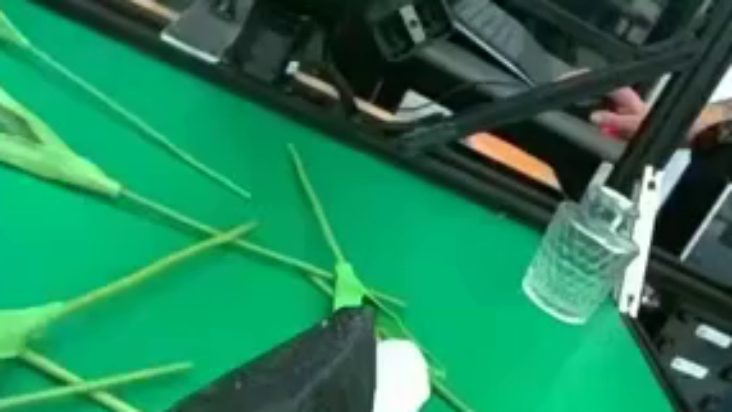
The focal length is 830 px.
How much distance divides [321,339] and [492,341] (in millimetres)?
487

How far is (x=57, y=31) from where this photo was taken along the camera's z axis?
70.2cm

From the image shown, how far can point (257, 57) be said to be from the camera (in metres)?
0.770

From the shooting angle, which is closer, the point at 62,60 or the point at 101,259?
the point at 101,259

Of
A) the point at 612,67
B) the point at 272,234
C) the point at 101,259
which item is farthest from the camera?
the point at 612,67

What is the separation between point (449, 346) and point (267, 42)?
1.162ft

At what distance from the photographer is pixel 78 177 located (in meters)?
0.498

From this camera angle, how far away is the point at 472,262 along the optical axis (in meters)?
0.677

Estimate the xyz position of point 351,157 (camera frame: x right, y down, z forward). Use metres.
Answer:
(-0.010, -0.044, 0.766)

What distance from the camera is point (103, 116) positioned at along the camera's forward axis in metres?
0.602

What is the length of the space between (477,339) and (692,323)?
475 millimetres

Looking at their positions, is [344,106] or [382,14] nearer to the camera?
[382,14]

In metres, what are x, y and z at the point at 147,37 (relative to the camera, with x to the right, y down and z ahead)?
(-0.185, -0.146, 0.757)

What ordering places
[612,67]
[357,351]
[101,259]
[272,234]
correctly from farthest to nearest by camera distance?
1. [612,67]
2. [272,234]
3. [101,259]
4. [357,351]

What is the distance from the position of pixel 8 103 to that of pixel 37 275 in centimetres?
13.4

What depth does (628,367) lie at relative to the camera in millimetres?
630

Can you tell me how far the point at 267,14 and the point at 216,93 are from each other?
82mm

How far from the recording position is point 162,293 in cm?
44.5

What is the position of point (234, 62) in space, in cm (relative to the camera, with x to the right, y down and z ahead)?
(-11.7, -13.1, 79.0)

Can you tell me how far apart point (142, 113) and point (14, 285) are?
0.257 meters

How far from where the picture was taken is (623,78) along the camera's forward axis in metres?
0.775

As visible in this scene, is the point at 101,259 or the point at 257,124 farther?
the point at 257,124

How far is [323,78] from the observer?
865mm
